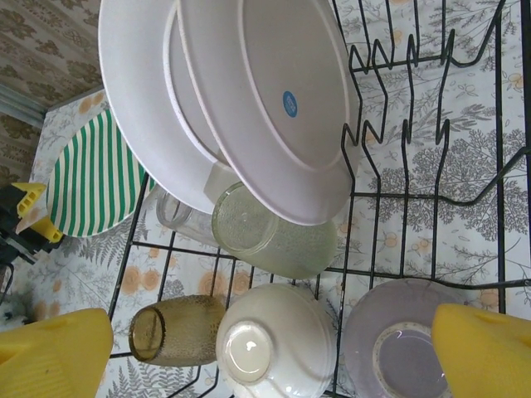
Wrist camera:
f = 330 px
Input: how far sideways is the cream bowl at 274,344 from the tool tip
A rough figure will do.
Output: Right: 5 mm
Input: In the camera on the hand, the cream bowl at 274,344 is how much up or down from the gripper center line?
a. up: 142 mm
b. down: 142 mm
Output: b. down: 142 mm
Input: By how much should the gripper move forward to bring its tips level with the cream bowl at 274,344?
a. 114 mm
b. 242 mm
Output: a. 114 mm
